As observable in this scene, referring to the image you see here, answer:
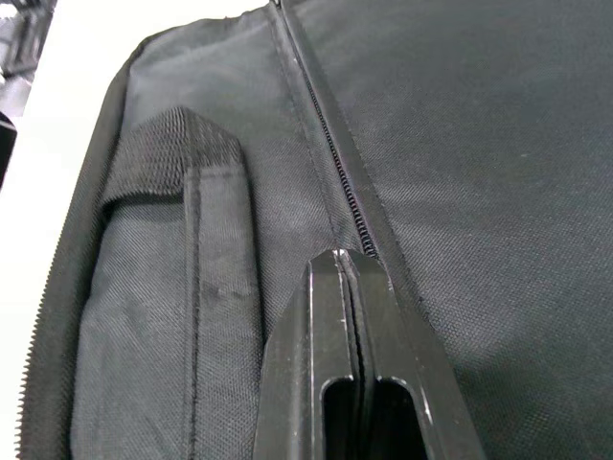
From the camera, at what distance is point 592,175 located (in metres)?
0.104

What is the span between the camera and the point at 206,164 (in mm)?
124

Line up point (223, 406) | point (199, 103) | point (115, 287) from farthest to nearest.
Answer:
point (199, 103)
point (115, 287)
point (223, 406)

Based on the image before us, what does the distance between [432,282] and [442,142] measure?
0.049 m

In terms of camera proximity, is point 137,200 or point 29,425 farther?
point 137,200

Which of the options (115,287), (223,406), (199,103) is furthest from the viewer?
(199,103)

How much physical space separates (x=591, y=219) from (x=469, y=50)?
0.267ft

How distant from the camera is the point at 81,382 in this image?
98 mm

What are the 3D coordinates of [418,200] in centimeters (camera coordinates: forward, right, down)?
(10.9, 3.2, -0.8)

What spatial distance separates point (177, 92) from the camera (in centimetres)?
17.0

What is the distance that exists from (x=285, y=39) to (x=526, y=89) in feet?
0.346

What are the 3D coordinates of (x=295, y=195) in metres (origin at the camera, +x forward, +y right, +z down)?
(0.118, -0.004, -0.010)

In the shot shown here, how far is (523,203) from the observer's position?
103 millimetres

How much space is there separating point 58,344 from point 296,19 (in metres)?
0.171

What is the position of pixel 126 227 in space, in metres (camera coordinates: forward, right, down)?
(0.124, -0.060, 0.000)

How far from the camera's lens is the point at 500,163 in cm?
11.2

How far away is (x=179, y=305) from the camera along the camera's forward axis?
101 millimetres

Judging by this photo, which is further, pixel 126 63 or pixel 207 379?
pixel 126 63

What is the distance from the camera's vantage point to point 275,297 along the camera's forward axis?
3.98 inches

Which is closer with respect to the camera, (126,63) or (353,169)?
(353,169)

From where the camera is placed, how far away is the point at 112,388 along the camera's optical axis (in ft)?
0.308

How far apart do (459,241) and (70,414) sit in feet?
0.357

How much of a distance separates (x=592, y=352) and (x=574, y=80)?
95mm
